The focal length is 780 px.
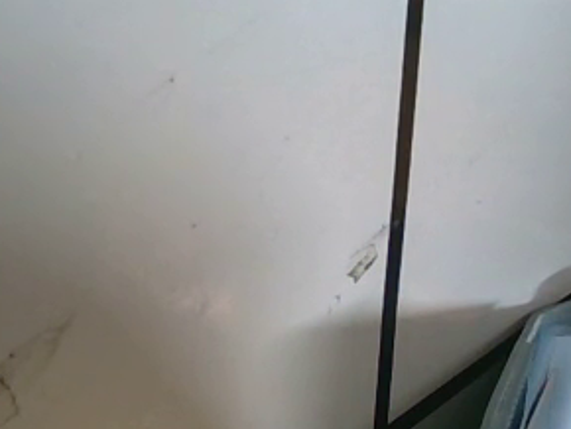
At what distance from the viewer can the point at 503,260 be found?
0.136 m

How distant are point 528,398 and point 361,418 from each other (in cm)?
4.2

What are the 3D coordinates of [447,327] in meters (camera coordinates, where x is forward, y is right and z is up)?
(0.124, 0.026, -0.018)

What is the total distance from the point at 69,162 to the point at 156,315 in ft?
0.058

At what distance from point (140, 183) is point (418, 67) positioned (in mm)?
47

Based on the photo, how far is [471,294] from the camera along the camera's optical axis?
0.129 metres

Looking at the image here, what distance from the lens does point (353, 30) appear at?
0.289ft

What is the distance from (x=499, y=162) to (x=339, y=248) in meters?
0.044

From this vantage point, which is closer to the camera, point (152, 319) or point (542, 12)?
point (152, 319)

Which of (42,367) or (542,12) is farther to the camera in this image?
(542,12)

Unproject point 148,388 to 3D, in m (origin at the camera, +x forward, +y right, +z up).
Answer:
(0.073, -0.013, -0.017)

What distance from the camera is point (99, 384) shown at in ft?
0.224

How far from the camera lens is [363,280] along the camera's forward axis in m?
0.100

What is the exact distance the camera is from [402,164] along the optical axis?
0.102 meters

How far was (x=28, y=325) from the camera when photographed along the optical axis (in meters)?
0.061

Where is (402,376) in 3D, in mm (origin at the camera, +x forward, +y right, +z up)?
(115, 17, -24)

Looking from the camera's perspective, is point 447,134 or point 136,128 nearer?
point 136,128

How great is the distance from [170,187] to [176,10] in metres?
0.015

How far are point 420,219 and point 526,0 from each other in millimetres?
40

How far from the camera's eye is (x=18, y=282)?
2.35 inches

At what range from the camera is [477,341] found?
135mm

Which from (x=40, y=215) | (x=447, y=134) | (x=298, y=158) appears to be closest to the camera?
(x=40, y=215)

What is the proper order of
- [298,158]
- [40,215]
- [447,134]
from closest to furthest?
[40,215]
[298,158]
[447,134]
